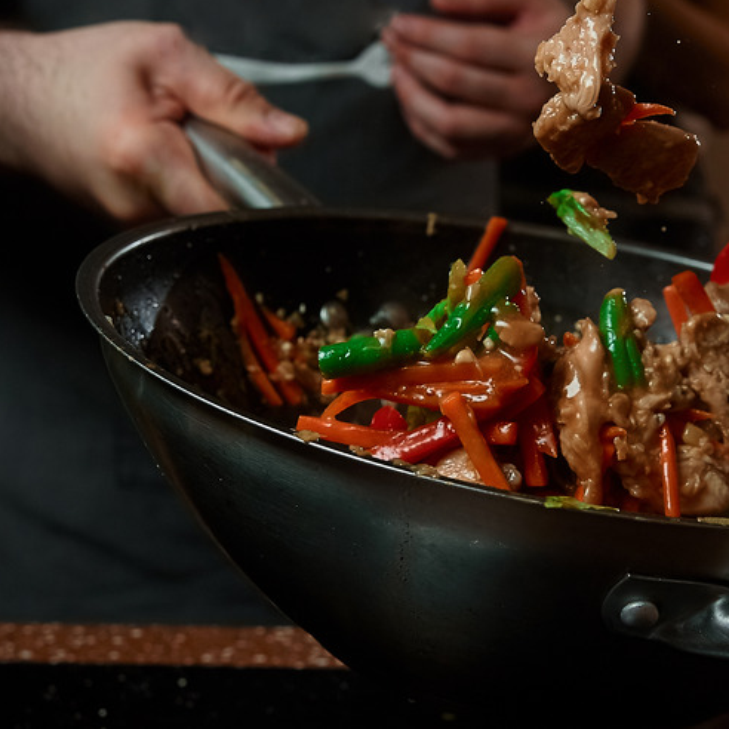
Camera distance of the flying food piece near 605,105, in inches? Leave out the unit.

20.5

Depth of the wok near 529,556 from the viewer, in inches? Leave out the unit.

18.0

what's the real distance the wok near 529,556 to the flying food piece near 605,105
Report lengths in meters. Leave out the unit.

0.157

